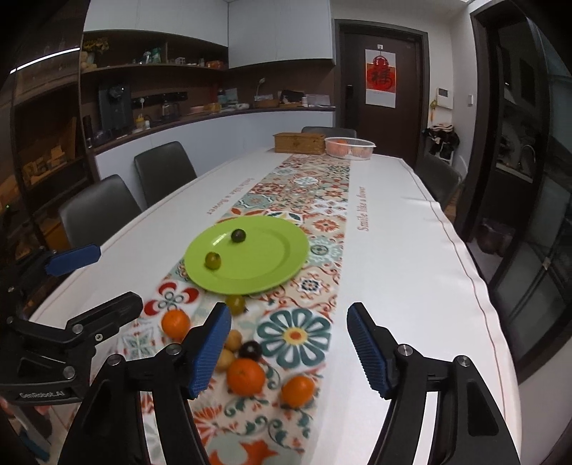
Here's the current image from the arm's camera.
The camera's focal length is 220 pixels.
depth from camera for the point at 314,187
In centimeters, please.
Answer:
Looks like 66.0 cm.
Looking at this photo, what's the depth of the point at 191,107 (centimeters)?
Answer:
Its depth is about 160.7 cm.
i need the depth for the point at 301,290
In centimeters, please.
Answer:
32.1 cm.
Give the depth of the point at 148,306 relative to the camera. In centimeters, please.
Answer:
I'd say 29.1 cm.
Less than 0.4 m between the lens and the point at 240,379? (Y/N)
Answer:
Y.
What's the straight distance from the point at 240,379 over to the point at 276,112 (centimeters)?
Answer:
Approximately 215.6 cm.
